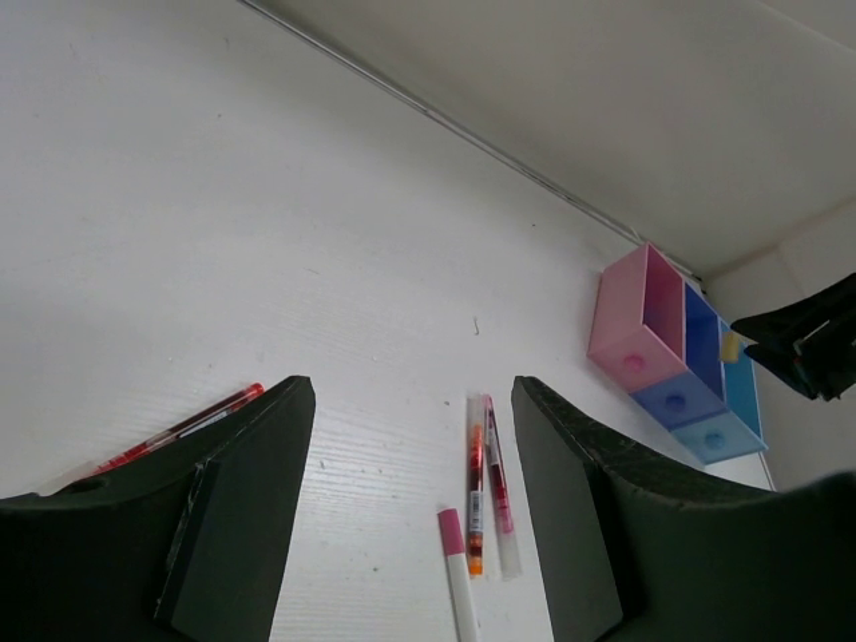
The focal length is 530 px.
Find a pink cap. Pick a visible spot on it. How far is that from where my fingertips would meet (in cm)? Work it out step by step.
Where the fingertips would meet: pixel (411, 385), depth ≈ 14.9 cm
Pink cap: pixel (450, 524), depth ≈ 36.5 cm
Forward = object depth - fingertip depth = 36.5 - 14.9 = 21.6 cm
Right of the fingertips ≈ 1.9 cm
Down from the fingertips ≈ 12.1 cm
Straight-line distance = √(forward² + right² + down²) = √(21.6² + 1.9² + 12.1²) = 24.8 cm
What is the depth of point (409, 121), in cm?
57.5
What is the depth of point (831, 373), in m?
0.482
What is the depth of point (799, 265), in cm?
84.1
